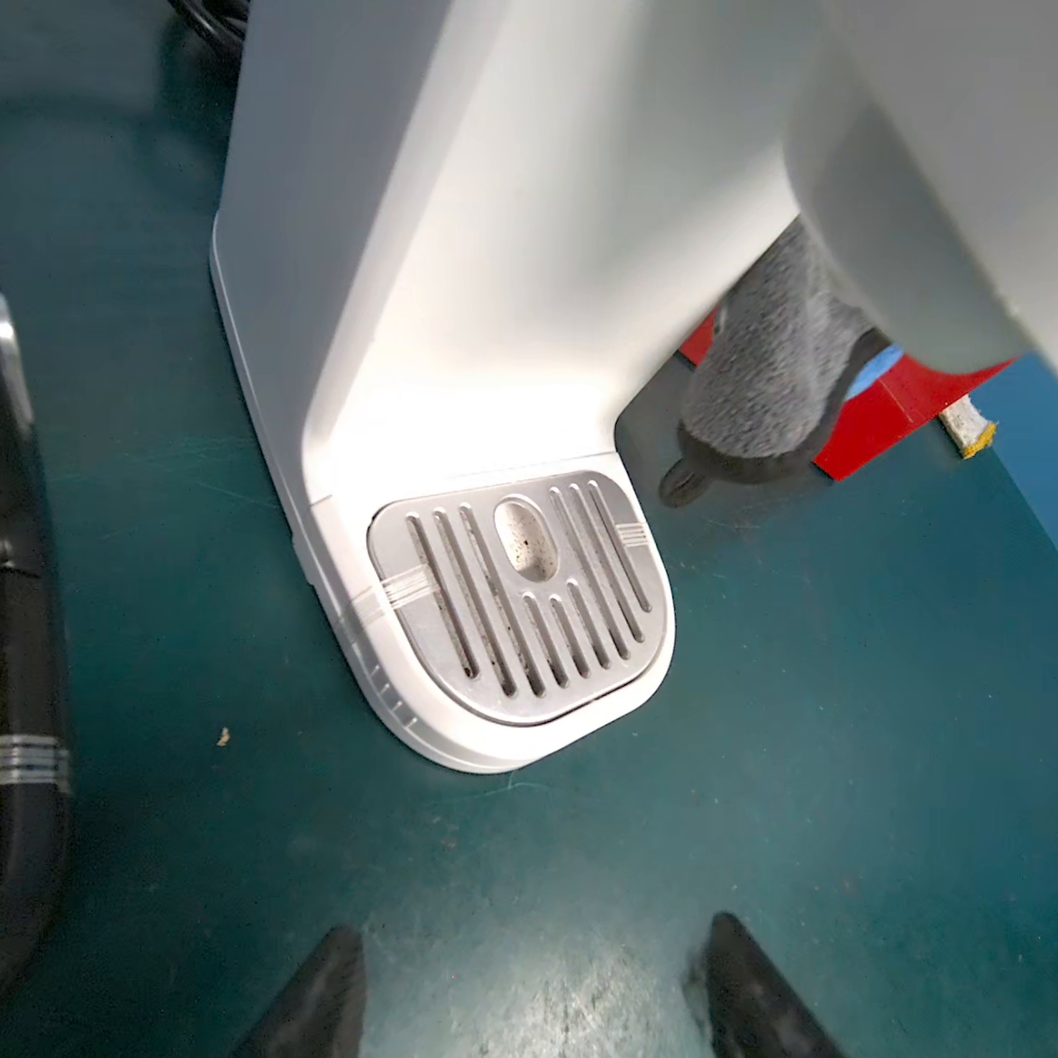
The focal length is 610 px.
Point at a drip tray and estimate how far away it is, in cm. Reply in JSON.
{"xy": [521, 572], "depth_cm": 18.0}
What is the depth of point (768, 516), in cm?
28.8
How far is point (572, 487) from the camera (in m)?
0.20
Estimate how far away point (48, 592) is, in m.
0.13
